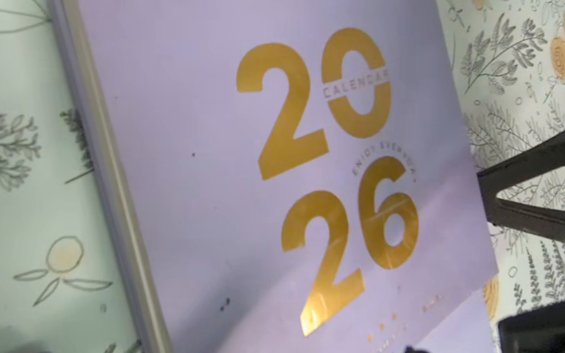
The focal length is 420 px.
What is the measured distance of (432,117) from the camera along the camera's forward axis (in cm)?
18.0

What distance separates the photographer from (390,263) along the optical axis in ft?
0.533

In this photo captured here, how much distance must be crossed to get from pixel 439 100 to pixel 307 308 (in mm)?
100

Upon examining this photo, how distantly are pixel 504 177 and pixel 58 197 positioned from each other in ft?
0.597

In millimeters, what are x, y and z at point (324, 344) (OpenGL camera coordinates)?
(12, -49, -142)

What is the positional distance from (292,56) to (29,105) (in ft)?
0.257

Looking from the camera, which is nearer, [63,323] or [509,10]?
[63,323]

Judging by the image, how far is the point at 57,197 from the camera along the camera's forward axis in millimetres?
97

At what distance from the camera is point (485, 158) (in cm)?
23.4

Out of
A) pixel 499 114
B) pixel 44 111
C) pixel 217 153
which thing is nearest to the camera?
pixel 44 111

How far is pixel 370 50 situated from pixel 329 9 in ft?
0.075

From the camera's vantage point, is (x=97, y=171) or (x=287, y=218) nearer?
(x=97, y=171)

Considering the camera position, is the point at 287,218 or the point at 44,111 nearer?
the point at 44,111

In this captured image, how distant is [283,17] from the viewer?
0.433 ft

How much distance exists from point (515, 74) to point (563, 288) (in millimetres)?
123

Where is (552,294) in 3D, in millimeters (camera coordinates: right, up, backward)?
(151, -61, -273)

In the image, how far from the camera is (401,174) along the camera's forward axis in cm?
16.7

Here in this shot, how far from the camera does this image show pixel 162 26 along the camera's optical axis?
107mm

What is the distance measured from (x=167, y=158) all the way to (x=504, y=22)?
0.231 metres

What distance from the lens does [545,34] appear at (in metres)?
0.293

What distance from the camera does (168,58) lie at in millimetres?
107

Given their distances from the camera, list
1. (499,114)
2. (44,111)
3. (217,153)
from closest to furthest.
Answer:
(44,111), (217,153), (499,114)

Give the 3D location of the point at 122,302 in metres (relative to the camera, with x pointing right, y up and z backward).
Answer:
(-0.042, -0.030, -0.108)
